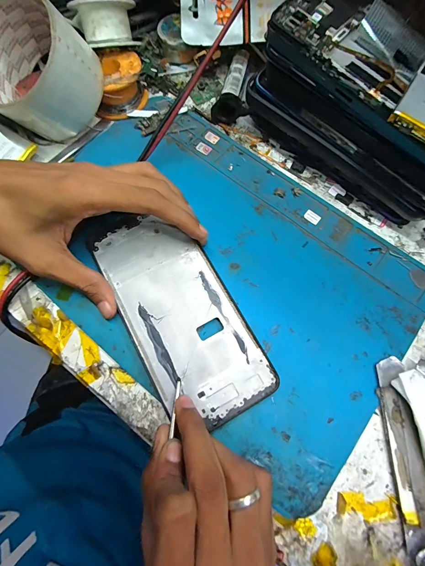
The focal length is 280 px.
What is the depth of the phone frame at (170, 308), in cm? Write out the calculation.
Edge pixels: (108, 213), (231, 420)
Real span ≈ 16.7 cm
Apparent span = √((231 - 108)² + (420 - 213)²) = 241 px
Depth = focal length · real span / apparent span = 280 · 16.7 / 241 = 19.4 cm
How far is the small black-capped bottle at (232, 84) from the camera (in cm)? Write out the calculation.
Edge pixels: (246, 50), (215, 123)
Real span ≈ 7.1 cm
Apparent span = √((246 - 215)² + (123 - 50)²) = 79 px
Depth = focal length · real span / apparent span = 280 · 7.1 / 79 = 25.2 cm
